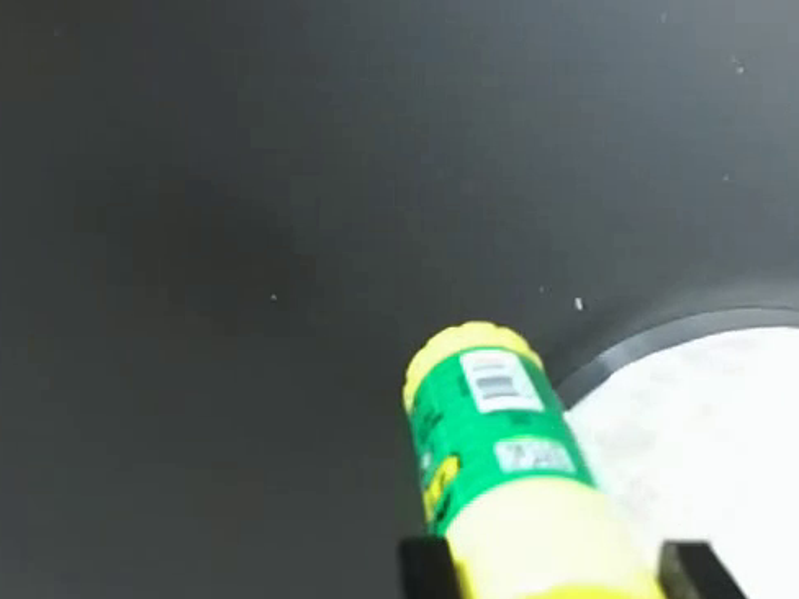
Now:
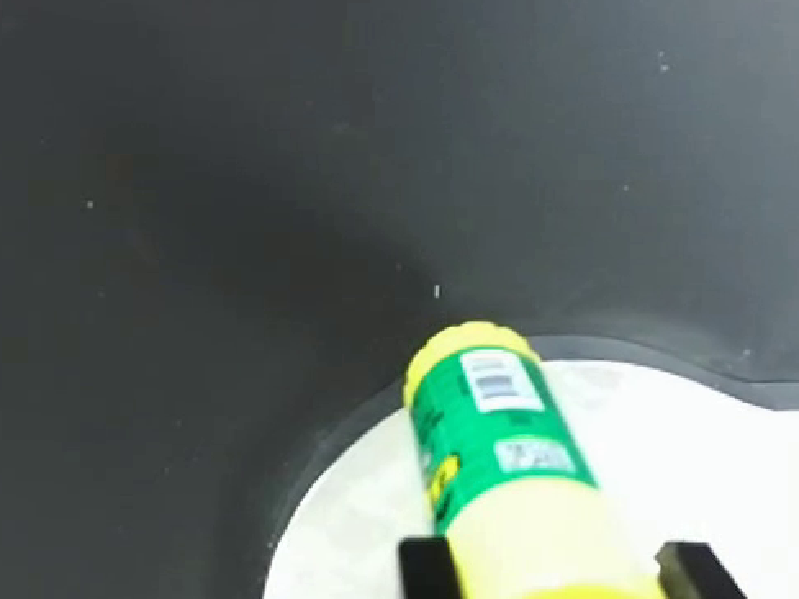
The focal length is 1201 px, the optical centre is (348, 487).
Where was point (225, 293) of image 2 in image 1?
[392, 341]
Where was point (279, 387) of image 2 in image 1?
hidden
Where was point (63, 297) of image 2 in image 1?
[257, 373]
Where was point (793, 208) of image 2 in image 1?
out of view
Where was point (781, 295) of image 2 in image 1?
out of view
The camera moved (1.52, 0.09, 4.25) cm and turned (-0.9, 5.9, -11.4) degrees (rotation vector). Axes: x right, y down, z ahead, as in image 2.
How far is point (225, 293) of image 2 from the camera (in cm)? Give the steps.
Same point in image 1: (392, 341)
Lens distortion: small
With the camera's turn undone = (392, 341) rotated by (0.9, -5.9, 11.4) degrees = (299, 321)
Parallax in x = 299 − 225 = 74 px
Pixels from centre = 299 − 348 = -49 px
Depth = (focal length × move right − pixels from centre × move ahead) ÷ parallax = (1201 × 1.52 − (-49) × 4.25) ÷ 74 = (1825.52 − (-208.25)) ÷ 74 = 2033.77 ÷ 74 = 27.5 cm
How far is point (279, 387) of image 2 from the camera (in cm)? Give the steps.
Same point in image 1: hidden, so can't triangulate
Depth by eye ≈ 28.8 cm
